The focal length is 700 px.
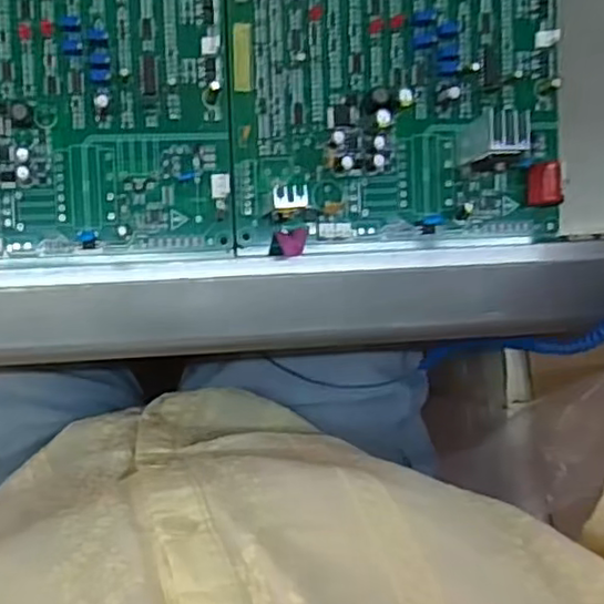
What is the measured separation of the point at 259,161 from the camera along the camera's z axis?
37.8 centimetres

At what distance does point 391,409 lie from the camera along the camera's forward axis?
0.563m

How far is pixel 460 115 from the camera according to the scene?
404 millimetres

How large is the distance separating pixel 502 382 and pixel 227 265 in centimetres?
37.5

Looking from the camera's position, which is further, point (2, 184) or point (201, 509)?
point (2, 184)

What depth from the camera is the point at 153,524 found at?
0.279 meters

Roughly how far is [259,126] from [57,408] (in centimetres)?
26.6

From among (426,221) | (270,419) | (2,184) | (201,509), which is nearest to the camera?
(201,509)

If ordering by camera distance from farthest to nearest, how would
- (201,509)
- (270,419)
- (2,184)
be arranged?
(270,419), (2,184), (201,509)

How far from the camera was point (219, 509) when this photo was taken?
288 mm

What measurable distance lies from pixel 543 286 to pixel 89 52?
0.270m

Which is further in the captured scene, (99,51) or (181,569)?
(99,51)

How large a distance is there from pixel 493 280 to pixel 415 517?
0.160 metres

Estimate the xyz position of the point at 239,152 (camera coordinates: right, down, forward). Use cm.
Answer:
(-3.5, -7.8, 37.4)

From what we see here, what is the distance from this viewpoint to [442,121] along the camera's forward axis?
0.402m

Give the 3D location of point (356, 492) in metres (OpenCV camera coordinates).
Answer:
(0.021, 0.081, 0.299)

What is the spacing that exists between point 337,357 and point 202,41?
274 mm

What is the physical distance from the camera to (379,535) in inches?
10.94

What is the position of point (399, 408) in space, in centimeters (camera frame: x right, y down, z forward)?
(7.3, 8.5, 56.5)

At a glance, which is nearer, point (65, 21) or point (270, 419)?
point (65, 21)

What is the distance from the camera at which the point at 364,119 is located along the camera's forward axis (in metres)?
0.389

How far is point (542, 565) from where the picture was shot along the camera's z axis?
275mm

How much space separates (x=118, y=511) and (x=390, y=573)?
11.9 cm
